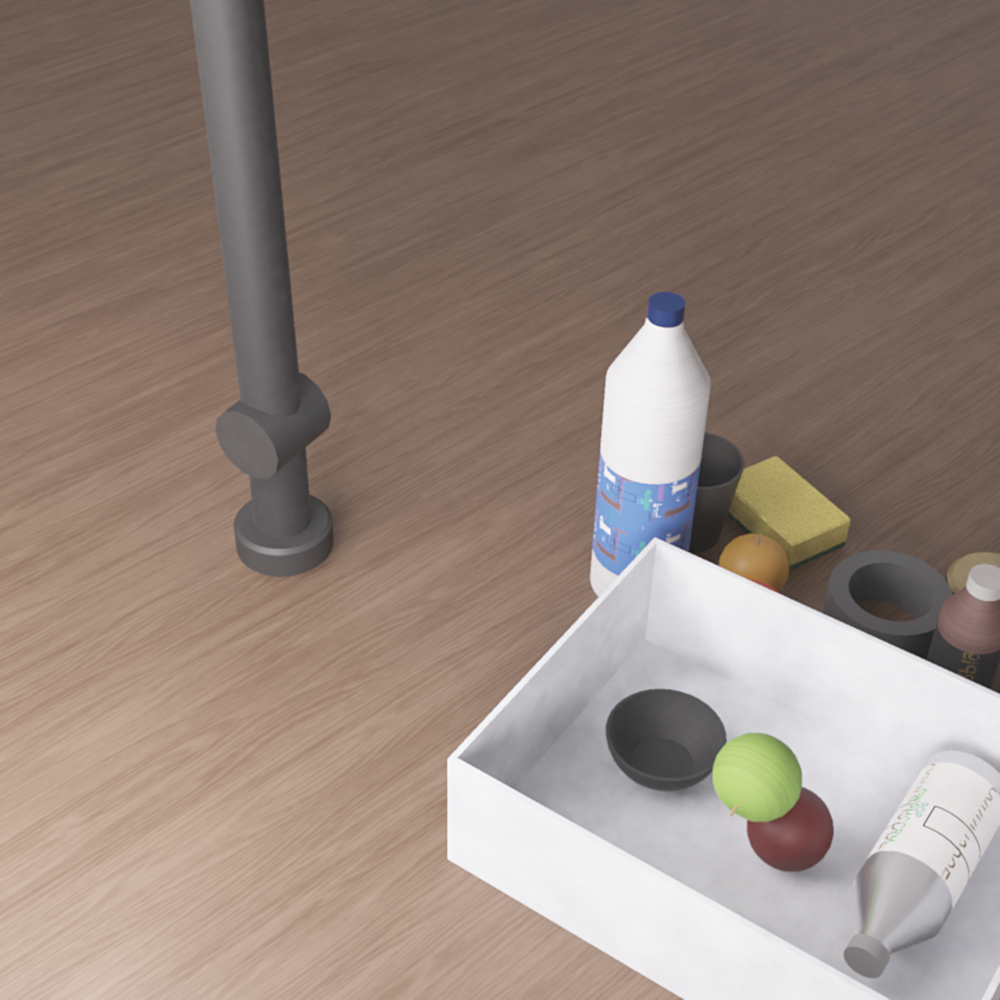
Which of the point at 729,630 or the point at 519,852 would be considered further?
the point at 729,630

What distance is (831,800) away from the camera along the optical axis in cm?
126.6

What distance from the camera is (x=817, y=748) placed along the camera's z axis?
4.289ft

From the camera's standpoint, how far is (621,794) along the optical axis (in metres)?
1.266

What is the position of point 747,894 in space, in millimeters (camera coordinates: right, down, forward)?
(190, 303, 1195)

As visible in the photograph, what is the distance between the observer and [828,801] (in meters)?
1.265

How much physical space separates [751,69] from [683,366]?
118.1 centimetres

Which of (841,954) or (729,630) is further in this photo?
(729,630)

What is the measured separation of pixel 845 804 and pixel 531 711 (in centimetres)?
27.0

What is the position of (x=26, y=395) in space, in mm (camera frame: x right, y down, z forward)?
(-507, -112, 1663)

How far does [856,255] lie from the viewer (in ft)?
6.281

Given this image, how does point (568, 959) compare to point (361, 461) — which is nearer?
point (568, 959)

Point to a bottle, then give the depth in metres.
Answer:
(649, 442), 1.302 metres

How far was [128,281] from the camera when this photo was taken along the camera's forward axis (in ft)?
6.023

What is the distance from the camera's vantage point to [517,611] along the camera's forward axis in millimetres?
1429

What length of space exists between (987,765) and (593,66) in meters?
1.407

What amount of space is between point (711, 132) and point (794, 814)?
4.048 feet

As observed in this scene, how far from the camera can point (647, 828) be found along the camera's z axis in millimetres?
1240
